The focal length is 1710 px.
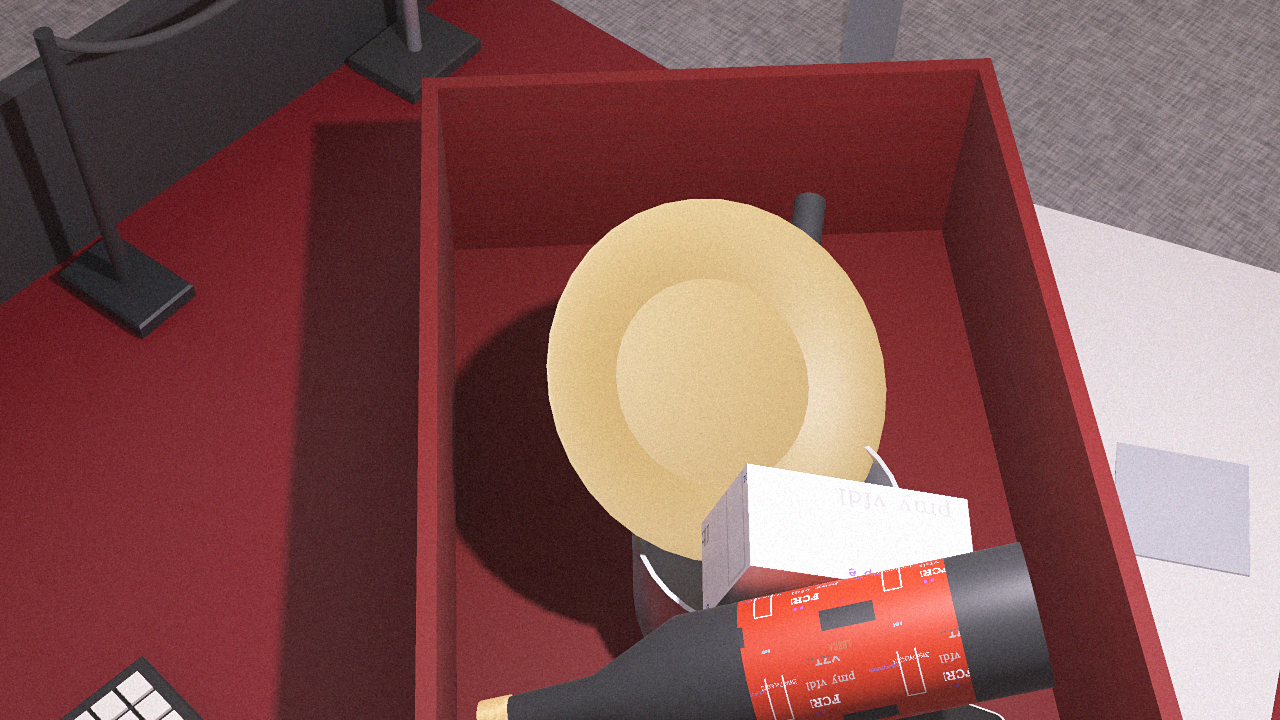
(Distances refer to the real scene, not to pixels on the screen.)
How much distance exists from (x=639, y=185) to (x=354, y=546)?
34.0cm

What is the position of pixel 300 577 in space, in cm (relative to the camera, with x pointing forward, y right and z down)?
(113.3, -22.5, 14.4)

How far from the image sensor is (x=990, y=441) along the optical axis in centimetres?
120.7

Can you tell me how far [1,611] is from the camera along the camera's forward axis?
1.11m

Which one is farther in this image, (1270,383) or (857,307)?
(1270,383)

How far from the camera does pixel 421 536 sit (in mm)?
955

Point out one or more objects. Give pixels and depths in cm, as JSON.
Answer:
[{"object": "plate", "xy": [709, 364], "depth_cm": 107.0}]

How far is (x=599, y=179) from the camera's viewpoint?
126.0 centimetres

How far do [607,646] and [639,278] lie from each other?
240 millimetres

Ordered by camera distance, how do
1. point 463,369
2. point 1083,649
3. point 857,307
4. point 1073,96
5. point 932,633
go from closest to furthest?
point 932,633
point 1083,649
point 857,307
point 463,369
point 1073,96

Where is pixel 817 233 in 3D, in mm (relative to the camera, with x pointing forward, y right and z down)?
(1169, 121, -87)

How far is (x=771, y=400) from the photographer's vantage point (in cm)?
108.1

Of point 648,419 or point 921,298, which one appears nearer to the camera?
point 648,419

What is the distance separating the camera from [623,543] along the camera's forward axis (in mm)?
1150

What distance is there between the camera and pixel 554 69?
1442mm

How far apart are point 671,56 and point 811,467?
62.98 inches

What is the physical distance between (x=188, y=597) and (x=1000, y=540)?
1.780 feet

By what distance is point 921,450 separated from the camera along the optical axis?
1.20 meters
